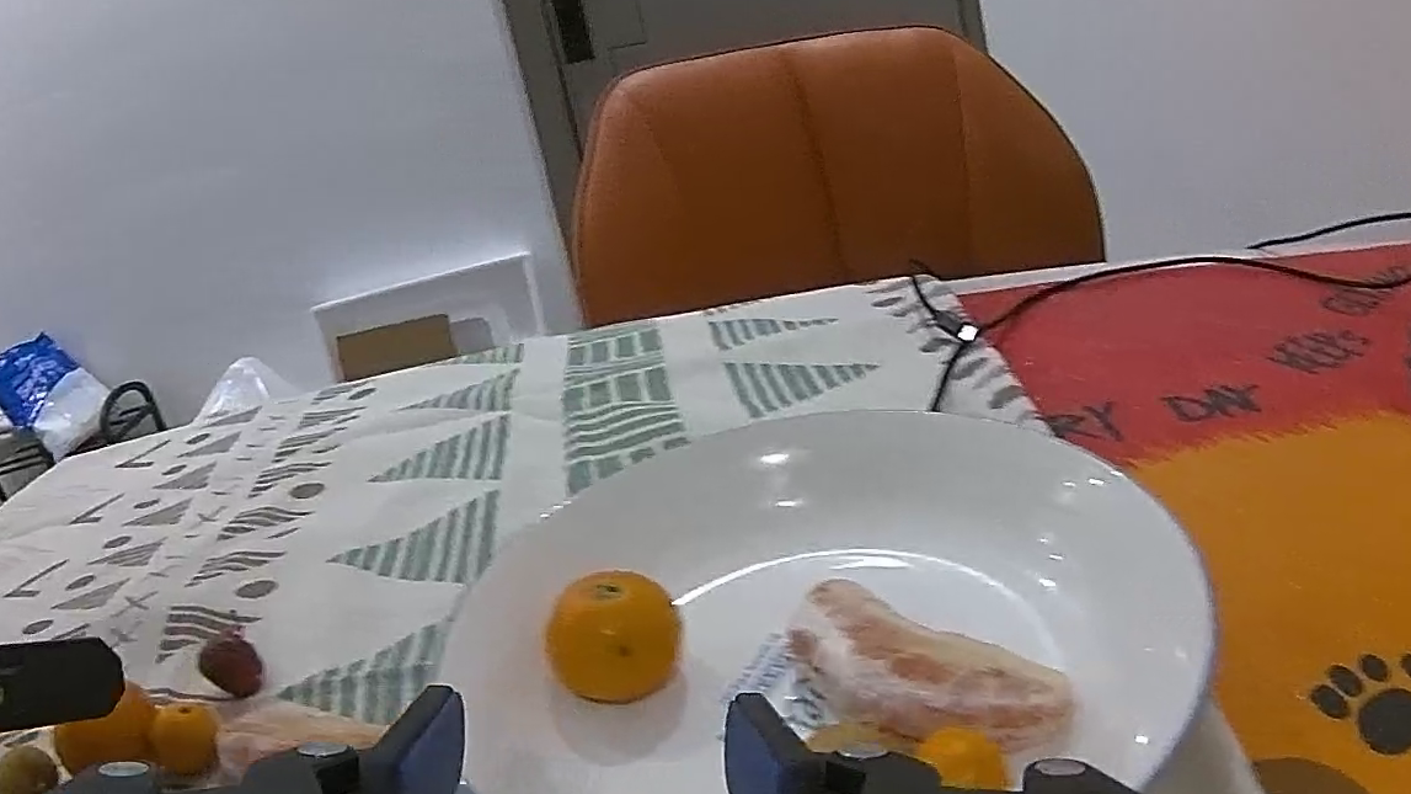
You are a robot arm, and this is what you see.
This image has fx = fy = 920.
I'd like the distance from the camera to the small orange fruit at pixel (614, 623). -> Somewhere near 25.0 cm.
Quick check: width of the small orange fruit at pixel (614, 623)? -> It's about 3.8 cm across.
How far are the white plate at pixel (983, 528) and the small orange fruit at pixel (614, 623) from each other? -> roughly 12.0 cm
